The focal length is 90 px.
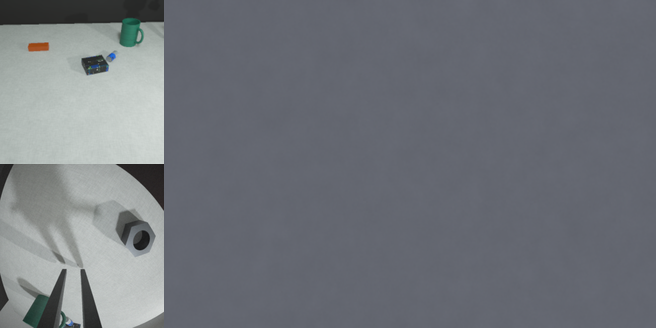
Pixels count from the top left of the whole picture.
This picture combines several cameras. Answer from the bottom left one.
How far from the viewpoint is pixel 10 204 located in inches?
4.03

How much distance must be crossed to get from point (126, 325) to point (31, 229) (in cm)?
58.0

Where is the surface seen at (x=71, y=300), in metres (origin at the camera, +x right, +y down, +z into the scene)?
(-0.025, 0.137, 0.181)

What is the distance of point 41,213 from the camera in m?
0.105

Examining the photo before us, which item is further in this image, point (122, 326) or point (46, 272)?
point (122, 326)

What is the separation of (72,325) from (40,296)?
0.238 meters

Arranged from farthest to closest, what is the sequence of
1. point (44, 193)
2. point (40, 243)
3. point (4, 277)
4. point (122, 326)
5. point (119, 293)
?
point (122, 326)
point (4, 277)
point (119, 293)
point (40, 243)
point (44, 193)

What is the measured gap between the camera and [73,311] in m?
0.211

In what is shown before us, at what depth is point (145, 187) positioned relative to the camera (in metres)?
0.153

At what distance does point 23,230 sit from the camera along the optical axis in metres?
0.120

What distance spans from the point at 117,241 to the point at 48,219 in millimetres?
99

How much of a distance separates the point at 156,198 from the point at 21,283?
0.483m

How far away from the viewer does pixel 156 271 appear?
0.117m

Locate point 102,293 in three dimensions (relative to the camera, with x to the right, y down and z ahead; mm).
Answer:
(43, 99, 154)

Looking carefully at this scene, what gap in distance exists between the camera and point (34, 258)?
0.141 metres

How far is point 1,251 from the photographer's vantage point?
15.6 centimetres

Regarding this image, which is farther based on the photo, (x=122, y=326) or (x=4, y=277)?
(x=122, y=326)
